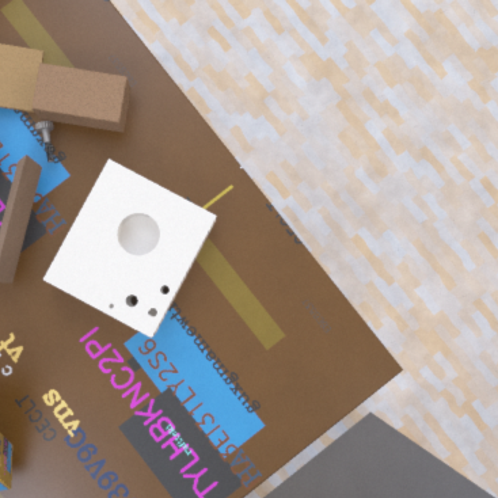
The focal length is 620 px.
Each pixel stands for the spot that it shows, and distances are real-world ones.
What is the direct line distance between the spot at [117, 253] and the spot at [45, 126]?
16.5 cm.
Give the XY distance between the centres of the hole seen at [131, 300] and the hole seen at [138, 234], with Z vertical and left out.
6.9 cm.
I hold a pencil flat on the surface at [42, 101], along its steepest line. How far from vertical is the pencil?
90 deg.
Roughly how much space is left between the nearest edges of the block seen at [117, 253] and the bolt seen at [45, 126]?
6.1 cm.
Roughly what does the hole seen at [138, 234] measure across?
4.4 cm.
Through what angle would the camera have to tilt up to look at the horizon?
84 deg.
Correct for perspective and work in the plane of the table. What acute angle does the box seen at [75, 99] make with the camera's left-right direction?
9 deg.
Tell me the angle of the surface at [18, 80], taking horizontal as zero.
9 deg.
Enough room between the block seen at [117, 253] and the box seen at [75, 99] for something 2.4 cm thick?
Yep.
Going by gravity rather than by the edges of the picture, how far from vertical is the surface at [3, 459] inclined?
0 deg.
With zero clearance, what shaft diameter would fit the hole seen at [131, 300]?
1.3 cm.
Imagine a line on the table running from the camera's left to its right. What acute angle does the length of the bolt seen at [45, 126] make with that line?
78 deg.
